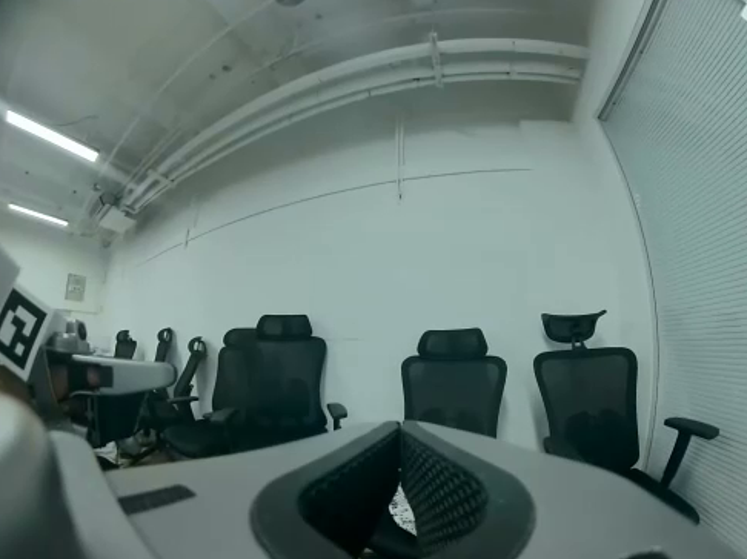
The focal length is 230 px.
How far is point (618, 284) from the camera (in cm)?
107.5
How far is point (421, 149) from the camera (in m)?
1.446
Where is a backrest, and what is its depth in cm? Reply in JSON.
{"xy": [454, 384], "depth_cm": 106.6}
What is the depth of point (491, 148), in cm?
134.2
